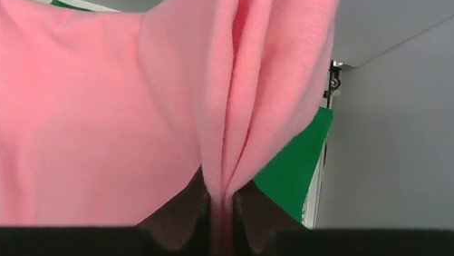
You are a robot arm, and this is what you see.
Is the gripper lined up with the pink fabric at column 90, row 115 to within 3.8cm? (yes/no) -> no
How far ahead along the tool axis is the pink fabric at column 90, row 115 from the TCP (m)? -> 0.059
